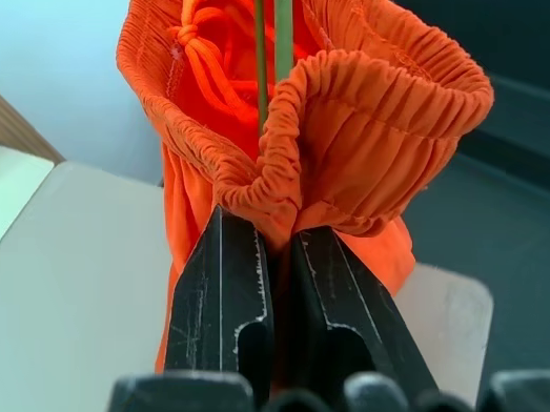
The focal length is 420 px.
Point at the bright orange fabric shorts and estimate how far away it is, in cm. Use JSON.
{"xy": [375, 105], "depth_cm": 6.5}
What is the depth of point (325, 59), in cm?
6.3
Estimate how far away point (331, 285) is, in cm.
6.4
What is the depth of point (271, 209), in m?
0.07
